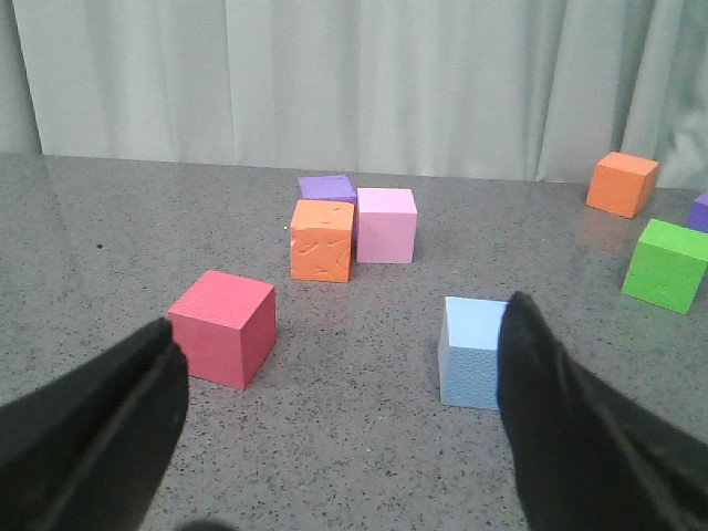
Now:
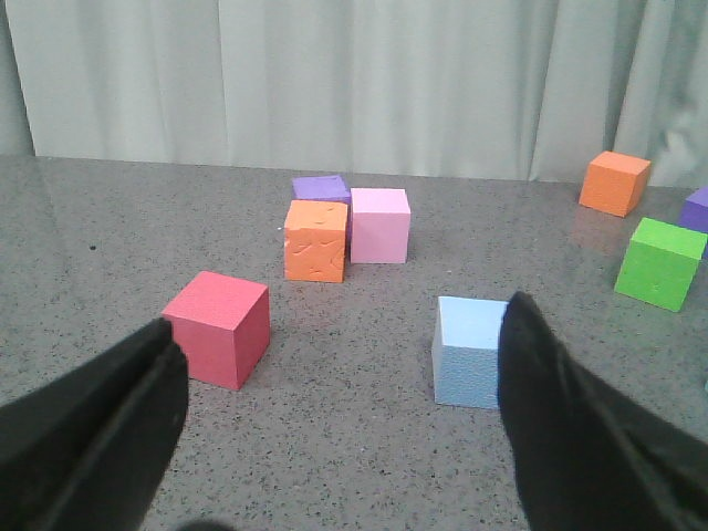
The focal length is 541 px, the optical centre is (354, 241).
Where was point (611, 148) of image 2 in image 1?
[618, 149]
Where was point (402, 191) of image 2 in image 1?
[408, 191]
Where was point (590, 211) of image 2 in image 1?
[597, 212]
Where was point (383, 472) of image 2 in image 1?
[389, 473]
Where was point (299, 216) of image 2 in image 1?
[305, 215]
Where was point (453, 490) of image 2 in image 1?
[459, 492]
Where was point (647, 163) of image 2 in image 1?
[655, 164]
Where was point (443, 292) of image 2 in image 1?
[449, 293]
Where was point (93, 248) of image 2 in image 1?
[100, 246]
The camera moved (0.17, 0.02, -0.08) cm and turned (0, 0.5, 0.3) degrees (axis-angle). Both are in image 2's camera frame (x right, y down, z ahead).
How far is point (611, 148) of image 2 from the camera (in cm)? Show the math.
Match in image 1: (618, 149)
Lens distortion: small
Corrected for the turn = (618, 149) rotated by (0, -0.5, -0.3) degrees = (612, 148)
Disparity in x = 612 − 611 = 1 px, too small to triangulate
Depth by eye ≈ 78.0 cm
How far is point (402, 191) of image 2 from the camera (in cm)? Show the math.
Match in image 1: (408, 191)
Lens distortion: small
Corrected for the turn = (408, 191) rotated by (0, -0.5, -0.3) degrees = (403, 191)
Disparity in x = 403 − 402 = 1 px, too small to triangulate
Depth by eye ≈ 60.2 cm
